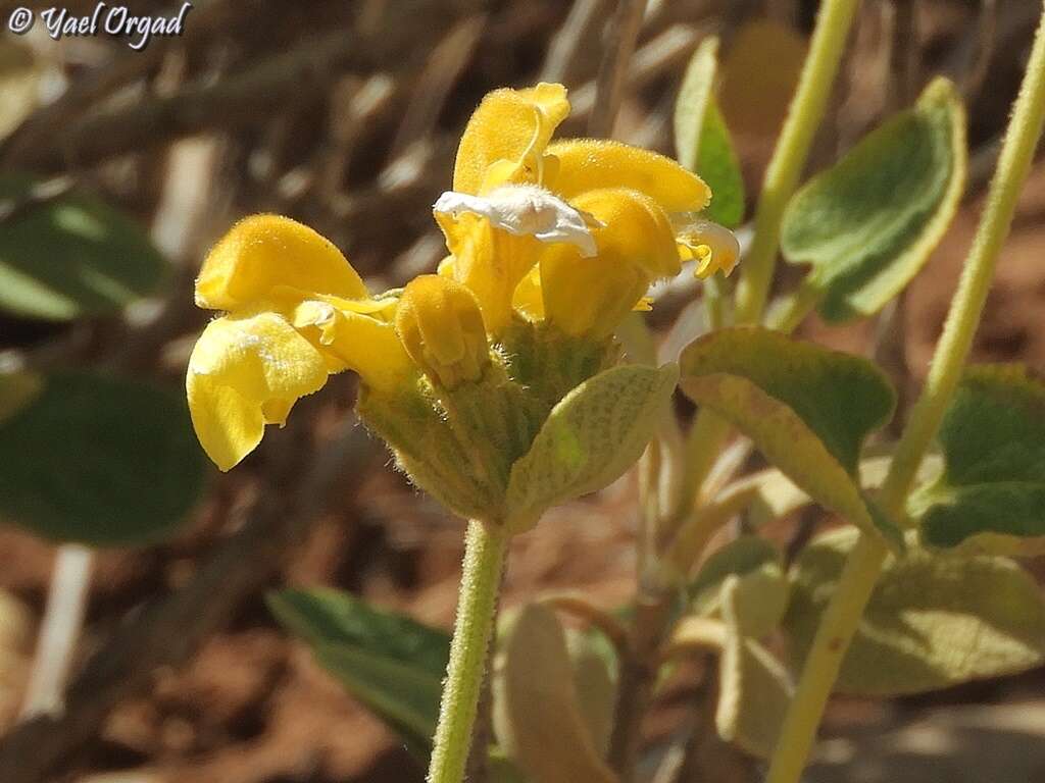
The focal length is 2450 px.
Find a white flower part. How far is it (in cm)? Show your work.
Location: (526, 214)
Opposite edges: (442, 196), (599, 226)
Span in pixels = √((599 - 442)² + (226 - 196)²) = 160 px
Actual span ≈ 1.4 cm
Depth = focal length · actual span / span in pixels = 2450 · 1.4 / 160 = 21.4 cm
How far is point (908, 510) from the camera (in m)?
0.26
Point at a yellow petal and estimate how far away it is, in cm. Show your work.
Location: (272, 265)
Opposite edges: (200, 271), (346, 261)
Span in pixels = √((346 - 200)² + (271 - 261)²) = 146 px
Actual span ≈ 1.4 cm
Depth = focal length · actual span / span in pixels = 2450 · 1.4 / 146 = 23.5 cm
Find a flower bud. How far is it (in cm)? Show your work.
Location: (442, 330)
Opposite edges: (417, 277), (467, 380)
Span in pixels = √((467 - 417)² + (380 - 277)²) = 114 px
Actual span ≈ 1.0 cm
Depth = focal length · actual span / span in pixels = 2450 · 1.0 / 114 = 21.5 cm
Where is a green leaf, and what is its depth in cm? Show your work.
Location: (881, 206)
Opposite edges: (818, 308), (958, 97)
Span in pixels = √((958 - 818)² + (308 - 97)²) = 253 px
Actual span ≈ 3.0 cm
Depth = focal length · actual span / span in pixels = 2450 · 3.0 / 253 = 29.1 cm
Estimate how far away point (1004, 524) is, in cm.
25.0
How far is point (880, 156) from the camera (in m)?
0.29
